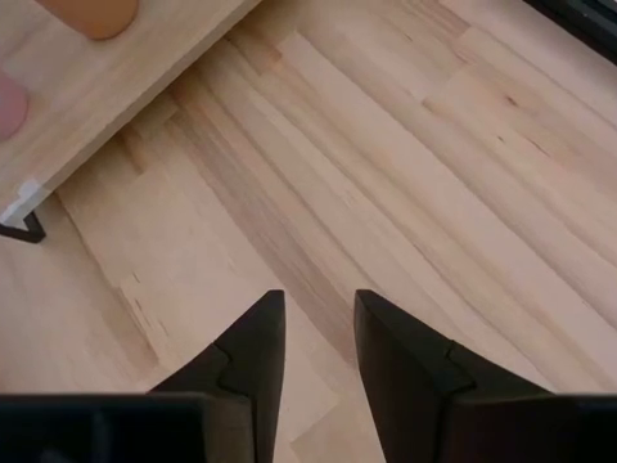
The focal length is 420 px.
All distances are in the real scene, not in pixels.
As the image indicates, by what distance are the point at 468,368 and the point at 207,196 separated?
0.288m

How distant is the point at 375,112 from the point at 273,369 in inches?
10.93

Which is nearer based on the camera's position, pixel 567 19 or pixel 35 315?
pixel 567 19

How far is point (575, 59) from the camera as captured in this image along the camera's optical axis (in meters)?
0.304

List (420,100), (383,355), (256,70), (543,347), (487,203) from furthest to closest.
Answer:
(256,70), (420,100), (487,203), (543,347), (383,355)

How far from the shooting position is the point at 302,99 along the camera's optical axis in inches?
13.22

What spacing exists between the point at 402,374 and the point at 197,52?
31.6 cm

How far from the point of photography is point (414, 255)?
292 millimetres

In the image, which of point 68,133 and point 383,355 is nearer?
point 383,355

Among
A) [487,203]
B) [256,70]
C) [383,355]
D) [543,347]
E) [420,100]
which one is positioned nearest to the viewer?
[383,355]

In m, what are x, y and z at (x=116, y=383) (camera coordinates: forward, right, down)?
(0.308, -0.147, 0.116)

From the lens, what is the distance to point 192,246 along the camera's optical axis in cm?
32.3

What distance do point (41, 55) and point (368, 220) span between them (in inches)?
12.38

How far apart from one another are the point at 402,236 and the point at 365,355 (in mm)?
208

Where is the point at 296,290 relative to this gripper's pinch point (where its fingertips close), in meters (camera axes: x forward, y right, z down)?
(0.190, -0.014, 0.023)

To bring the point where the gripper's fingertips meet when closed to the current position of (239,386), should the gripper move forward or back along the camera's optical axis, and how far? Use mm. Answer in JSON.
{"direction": "back", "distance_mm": 50}

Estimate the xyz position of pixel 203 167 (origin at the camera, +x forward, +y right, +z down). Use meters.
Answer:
(0.338, -0.086, -0.052)

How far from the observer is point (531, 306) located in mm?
271

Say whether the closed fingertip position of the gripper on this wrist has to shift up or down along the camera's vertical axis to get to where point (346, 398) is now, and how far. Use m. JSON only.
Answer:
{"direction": "down", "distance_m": 0.091}

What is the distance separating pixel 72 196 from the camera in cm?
35.6

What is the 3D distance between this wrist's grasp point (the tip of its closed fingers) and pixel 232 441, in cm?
6.6

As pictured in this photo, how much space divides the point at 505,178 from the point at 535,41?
0.356 feet

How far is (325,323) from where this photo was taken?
29.1 cm

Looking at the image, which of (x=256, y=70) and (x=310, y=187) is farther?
(x=256, y=70)

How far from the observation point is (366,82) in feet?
1.080

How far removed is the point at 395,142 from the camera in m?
0.313

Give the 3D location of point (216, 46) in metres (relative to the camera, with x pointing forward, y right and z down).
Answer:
(0.363, -0.081, -0.163)
